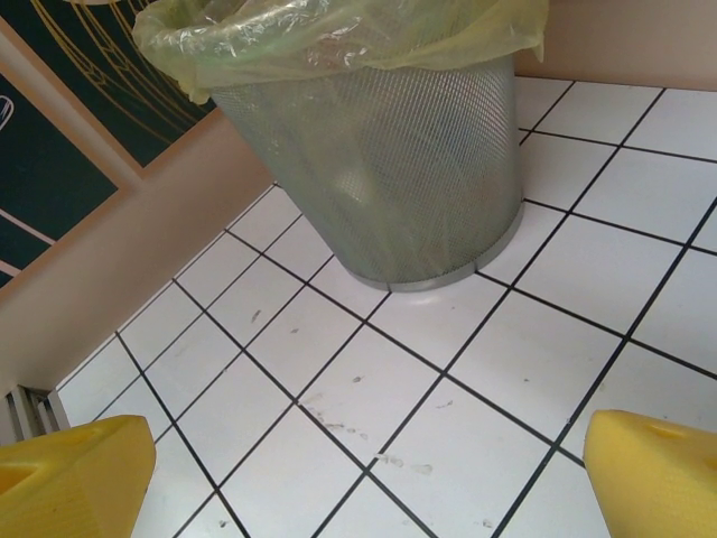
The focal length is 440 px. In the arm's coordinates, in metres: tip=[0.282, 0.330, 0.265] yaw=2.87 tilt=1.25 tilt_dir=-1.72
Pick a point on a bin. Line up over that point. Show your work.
Bin: pixel (381, 146)
Spot straight below the gripper: below the picture
Gap right in the picture ≈ -0.011 m
Gap up in the picture ≈ 0.233 m
Picture right, in the arm's axes = (cos(yaw), sin(yaw)) = (cos(2.87), sin(2.87)) = (-0.963, 0.268)
Picture up, in the arm's axes = (-sin(yaw), cos(yaw)) = (-0.268, -0.963)
Move = gap right × picture right + gap up × picture up = -0.011 × (-0.963, 0.268) + 0.233 × (-0.268, -0.963) = (-0.052, -0.227) m
Goal = tip + move = (0.282, 0.330) + (-0.052, -0.227) = (0.230, 0.103) m
Length of the move = √((-0.052)² + (-0.227)²) = 0.233 m
Lined up to begin with (within 0.02 m)? 0.233 ≥ 0.02, so no
